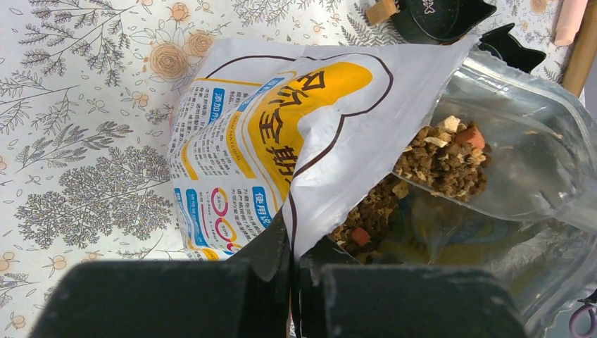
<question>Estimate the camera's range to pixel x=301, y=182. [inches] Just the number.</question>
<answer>4.2</answer>
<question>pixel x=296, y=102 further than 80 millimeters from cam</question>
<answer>yes</answer>
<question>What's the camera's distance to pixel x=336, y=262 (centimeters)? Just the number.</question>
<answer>7.9</answer>
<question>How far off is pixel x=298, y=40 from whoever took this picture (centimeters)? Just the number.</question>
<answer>38.3</answer>
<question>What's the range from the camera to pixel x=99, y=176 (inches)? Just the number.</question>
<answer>12.7</answer>
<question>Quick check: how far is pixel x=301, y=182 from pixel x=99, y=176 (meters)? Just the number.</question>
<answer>0.308</answer>
